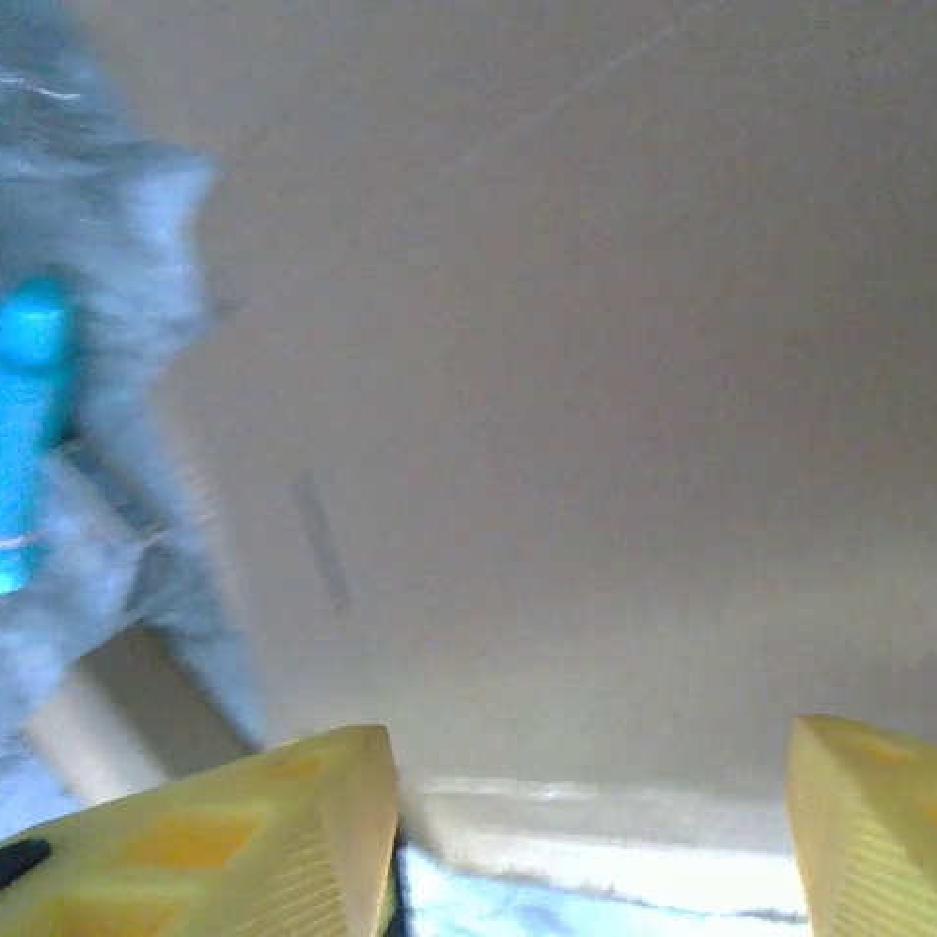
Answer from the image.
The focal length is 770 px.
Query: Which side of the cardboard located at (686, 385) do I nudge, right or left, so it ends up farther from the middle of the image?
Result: left
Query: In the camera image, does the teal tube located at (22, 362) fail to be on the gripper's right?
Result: yes
